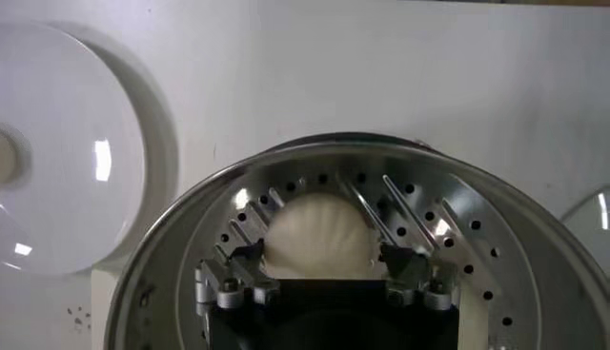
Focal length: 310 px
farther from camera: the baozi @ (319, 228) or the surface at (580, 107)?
the surface at (580, 107)
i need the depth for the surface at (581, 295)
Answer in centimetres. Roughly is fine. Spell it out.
eighteen centimetres
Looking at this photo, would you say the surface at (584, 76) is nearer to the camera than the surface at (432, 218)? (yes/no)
no
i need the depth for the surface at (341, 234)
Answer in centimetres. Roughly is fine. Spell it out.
twenty-two centimetres
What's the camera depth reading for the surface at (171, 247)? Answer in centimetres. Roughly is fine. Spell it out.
twenty-three centimetres
